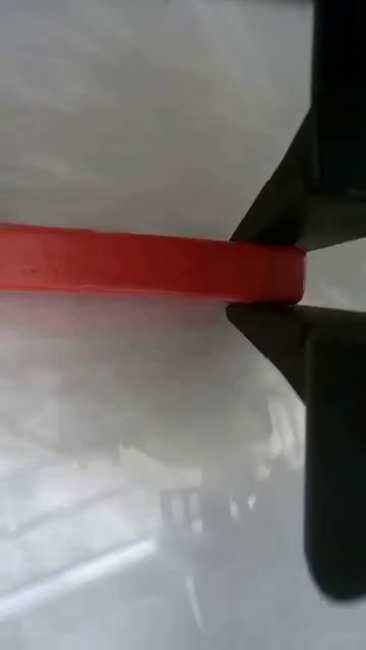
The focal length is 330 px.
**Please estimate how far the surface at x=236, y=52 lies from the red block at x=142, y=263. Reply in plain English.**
The distance separating the surface at x=236, y=52 and the red block at x=142, y=263 is roughly 13.9cm.

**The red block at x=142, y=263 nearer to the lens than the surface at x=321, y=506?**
no

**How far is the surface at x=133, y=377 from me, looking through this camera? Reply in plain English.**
Relative to the camera, the surface at x=133, y=377 sits at a depth of 10.3cm.

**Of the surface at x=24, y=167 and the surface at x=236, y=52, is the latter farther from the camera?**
yes

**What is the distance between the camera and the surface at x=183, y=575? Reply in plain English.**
The surface at x=183, y=575 is at a depth of 9.3cm.

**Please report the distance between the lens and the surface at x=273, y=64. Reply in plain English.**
The surface at x=273, y=64 sits 15.6cm from the camera.

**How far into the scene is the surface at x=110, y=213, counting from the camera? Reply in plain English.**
Along the camera's viewing axis, the surface at x=110, y=213 is 11.5cm out.

